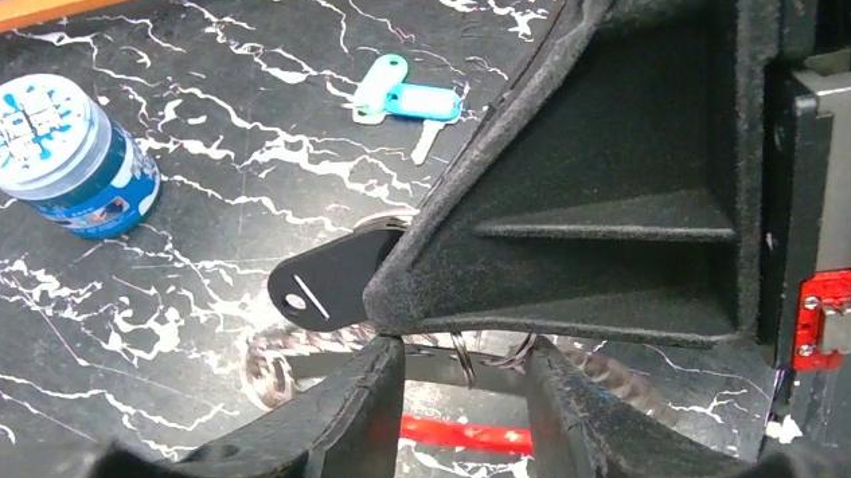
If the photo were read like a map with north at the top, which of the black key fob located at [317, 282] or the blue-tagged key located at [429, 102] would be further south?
the black key fob

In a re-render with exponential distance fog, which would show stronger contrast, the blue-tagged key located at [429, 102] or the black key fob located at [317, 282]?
the black key fob

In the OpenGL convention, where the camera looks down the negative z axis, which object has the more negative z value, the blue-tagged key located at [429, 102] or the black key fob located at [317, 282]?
the blue-tagged key

